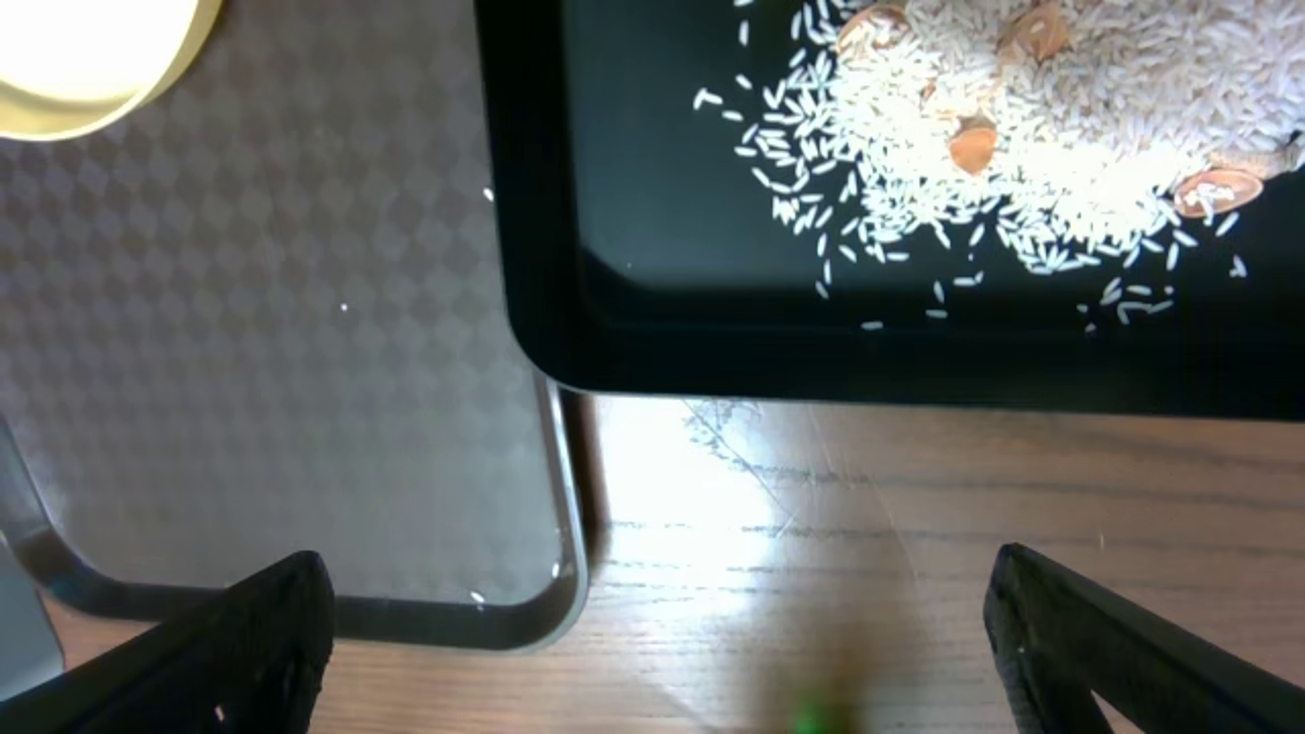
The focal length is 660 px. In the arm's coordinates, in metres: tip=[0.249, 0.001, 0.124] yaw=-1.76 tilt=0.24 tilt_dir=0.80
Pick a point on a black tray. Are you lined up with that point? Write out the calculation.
Black tray: pixel (663, 304)
Going straight down, the gripper lands at: (724, 369)
Offset right in the image ≈ -0.023 m
Offset up in the image ≈ 0.015 m
Image right, in the arm's axes = (cos(yaw), sin(yaw)) = (cos(-1.76), sin(-1.76)) = (-0.188, -0.982)
Image up, in the arm's axes = (-sin(yaw), cos(yaw)) = (0.982, -0.188)
Move = offset right × image right + offset up × image up = -0.023 × (-0.188, -0.982) + 0.015 × (0.982, -0.188) = (0.019, 0.020) m
Target = tip + move = (0.249, 0.001) + (0.019, 0.020) = (0.268, 0.021) m
Distance to move = √(0.019² + 0.020²) = 0.028 m
Lined up (within 0.02 m)? 0.028 ≥ 0.02, so no
